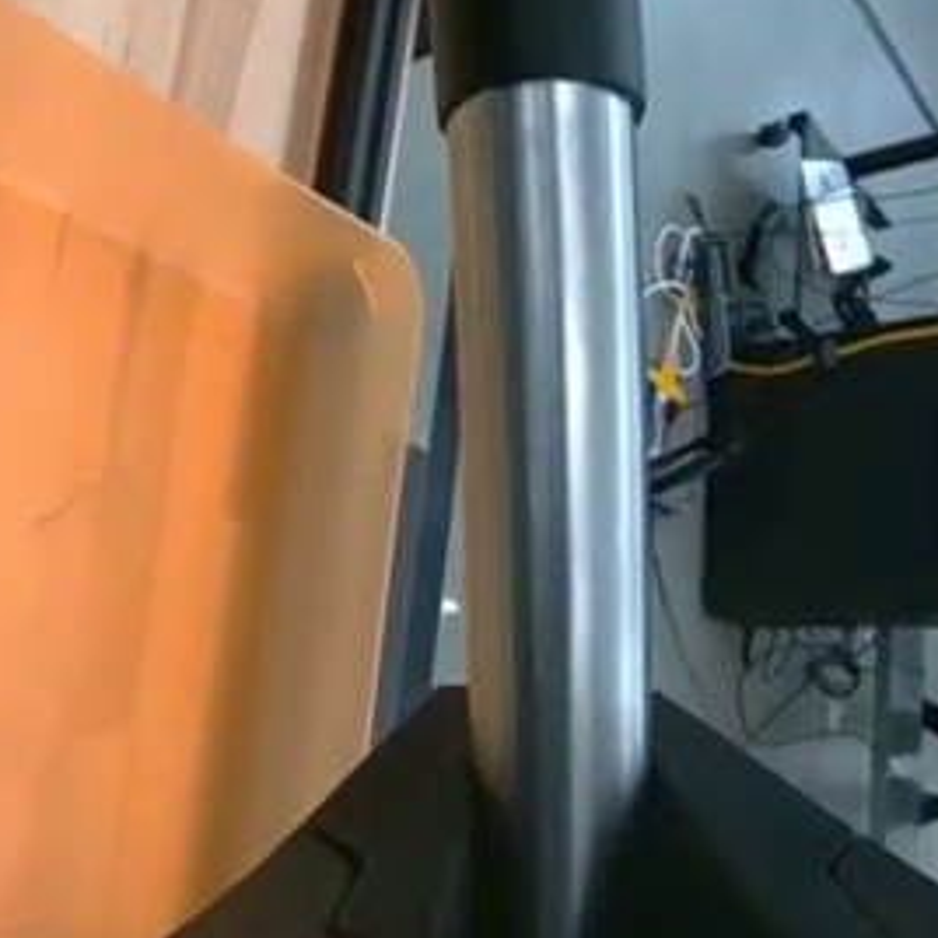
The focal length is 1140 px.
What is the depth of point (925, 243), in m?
3.476
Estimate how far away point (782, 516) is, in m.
2.378
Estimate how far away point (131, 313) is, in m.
0.362
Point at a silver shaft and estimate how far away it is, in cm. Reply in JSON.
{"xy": [547, 131], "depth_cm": 8.4}
